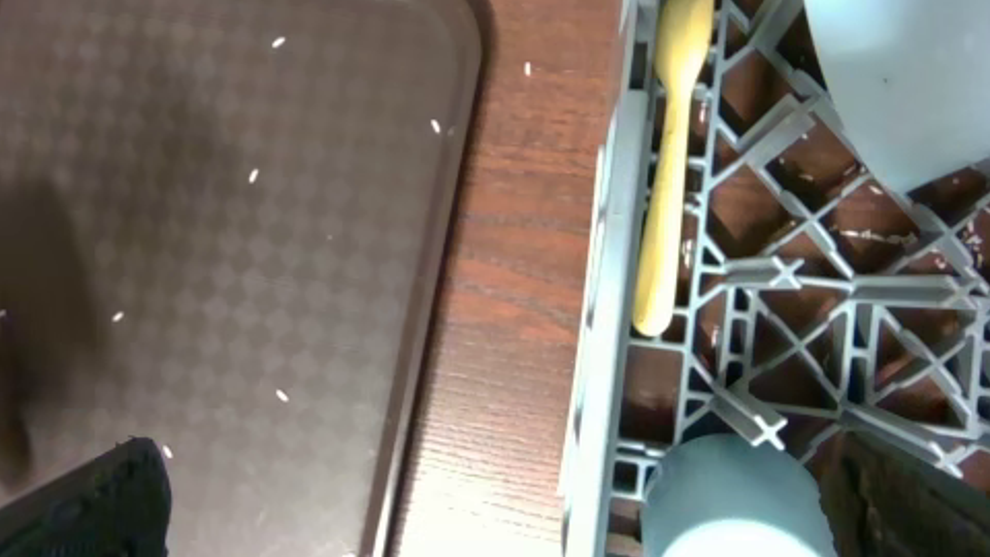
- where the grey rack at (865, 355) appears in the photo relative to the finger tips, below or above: above
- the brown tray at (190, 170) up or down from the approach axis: down
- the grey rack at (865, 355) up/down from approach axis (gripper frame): down 8.5 centimeters
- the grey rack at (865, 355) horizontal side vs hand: right
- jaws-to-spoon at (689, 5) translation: right 8.4 centimeters, up 4.8 centimeters, forward 22.4 centimeters
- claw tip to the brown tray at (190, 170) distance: 30.8 centimeters
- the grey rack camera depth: 27.7 centimeters
